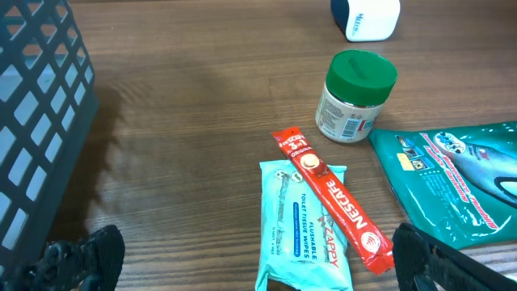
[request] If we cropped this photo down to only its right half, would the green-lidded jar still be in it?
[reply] Yes.
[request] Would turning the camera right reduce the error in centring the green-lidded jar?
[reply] Yes.
